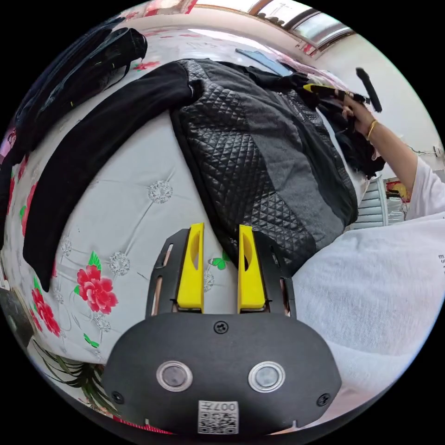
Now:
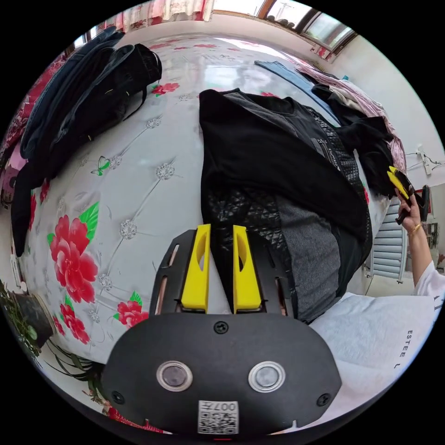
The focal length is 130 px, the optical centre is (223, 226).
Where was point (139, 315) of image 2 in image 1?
[99, 285]
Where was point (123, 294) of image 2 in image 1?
[82, 258]
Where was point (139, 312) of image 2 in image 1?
[99, 280]
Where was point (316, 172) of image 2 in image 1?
[290, 129]
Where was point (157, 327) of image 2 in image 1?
on the gripper
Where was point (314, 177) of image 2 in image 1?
[289, 133]
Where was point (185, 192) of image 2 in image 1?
[154, 138]
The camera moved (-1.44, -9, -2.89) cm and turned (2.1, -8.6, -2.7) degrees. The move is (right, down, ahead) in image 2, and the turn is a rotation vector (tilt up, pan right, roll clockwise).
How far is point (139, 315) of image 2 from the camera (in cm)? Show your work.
Same point in image 1: (99, 285)
Lens distortion: too large to triangulate
Estimated depth ≈ 19.5 cm
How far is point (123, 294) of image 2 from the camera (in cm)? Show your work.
Same point in image 1: (82, 258)
Lens distortion: too large to triangulate
Estimated depth ≈ 19.5 cm
